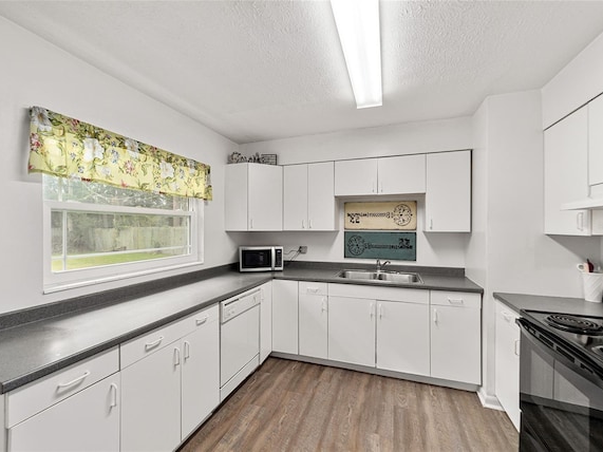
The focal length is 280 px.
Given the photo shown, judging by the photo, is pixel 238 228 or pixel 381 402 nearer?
pixel 381 402

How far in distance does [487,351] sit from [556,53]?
2111mm

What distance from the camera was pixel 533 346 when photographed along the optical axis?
151cm

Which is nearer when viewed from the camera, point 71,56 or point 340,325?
point 71,56

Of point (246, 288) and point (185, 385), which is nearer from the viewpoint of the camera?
point (185, 385)

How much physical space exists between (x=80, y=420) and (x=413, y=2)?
236cm

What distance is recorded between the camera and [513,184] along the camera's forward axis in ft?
7.09

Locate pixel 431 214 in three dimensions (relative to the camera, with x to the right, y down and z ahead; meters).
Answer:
(1.27, -0.11, 2.76)

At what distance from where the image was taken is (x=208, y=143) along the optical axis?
296 cm

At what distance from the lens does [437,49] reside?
1.66 metres

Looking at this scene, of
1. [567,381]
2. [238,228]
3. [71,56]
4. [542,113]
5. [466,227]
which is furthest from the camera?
[238,228]

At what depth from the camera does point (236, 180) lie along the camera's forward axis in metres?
3.19

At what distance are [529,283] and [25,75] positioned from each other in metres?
3.50

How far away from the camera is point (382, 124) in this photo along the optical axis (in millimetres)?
2940

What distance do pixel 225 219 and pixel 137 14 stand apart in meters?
2.11

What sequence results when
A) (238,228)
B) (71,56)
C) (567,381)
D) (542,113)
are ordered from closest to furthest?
1. (567,381)
2. (71,56)
3. (542,113)
4. (238,228)

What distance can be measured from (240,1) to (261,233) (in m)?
2.69

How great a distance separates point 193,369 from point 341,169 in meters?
2.31

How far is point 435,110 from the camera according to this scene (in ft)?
8.48

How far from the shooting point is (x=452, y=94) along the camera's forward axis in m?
2.27

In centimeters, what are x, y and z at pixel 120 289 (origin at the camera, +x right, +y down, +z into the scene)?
(-130, 46, 198)

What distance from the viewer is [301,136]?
332 cm

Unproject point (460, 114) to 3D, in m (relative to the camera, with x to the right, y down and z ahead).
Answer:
(1.52, -1.06, 2.68)
